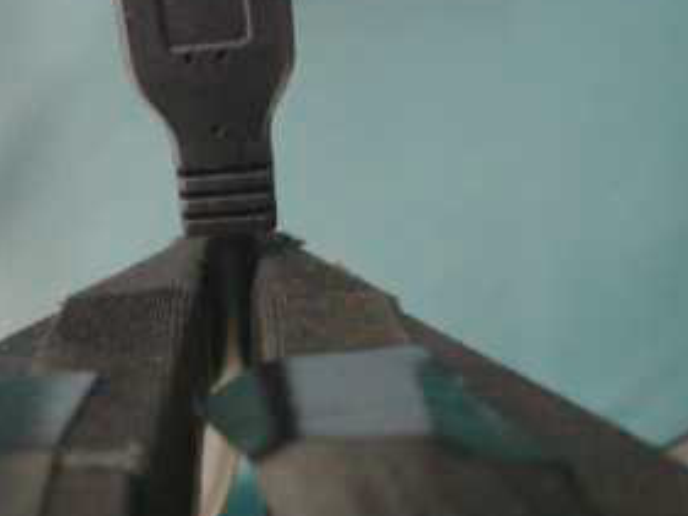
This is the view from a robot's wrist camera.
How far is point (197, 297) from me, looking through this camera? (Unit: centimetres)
12.8 centimetres
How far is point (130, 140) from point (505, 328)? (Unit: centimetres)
8.4 centimetres
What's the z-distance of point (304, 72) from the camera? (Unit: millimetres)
282 millimetres
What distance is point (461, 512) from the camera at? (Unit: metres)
0.086 metres
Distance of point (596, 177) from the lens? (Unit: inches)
11.8 inches
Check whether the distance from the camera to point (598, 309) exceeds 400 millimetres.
no
